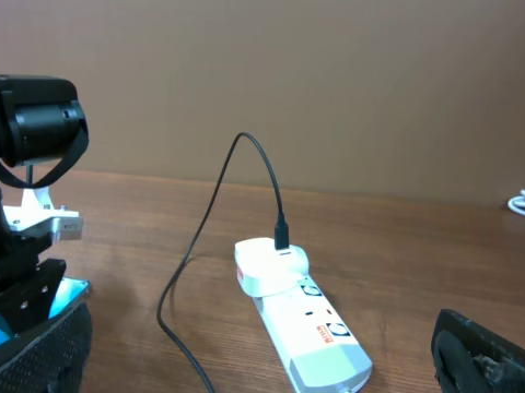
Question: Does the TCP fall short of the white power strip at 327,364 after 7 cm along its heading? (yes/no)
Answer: Yes.

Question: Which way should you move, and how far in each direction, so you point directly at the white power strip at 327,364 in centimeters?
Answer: Right: 5.0 cm and down: 16.5 cm.

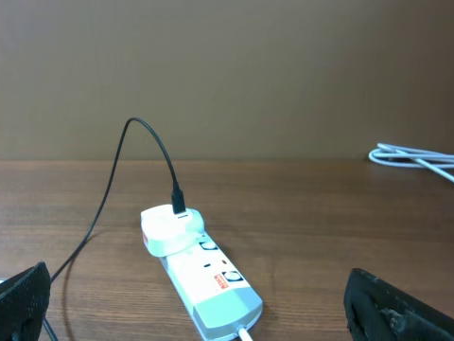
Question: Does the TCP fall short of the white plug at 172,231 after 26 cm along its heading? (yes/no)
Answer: No.

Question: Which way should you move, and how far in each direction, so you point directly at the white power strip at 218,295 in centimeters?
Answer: Right: 1.9 cm and down: 16.0 cm.

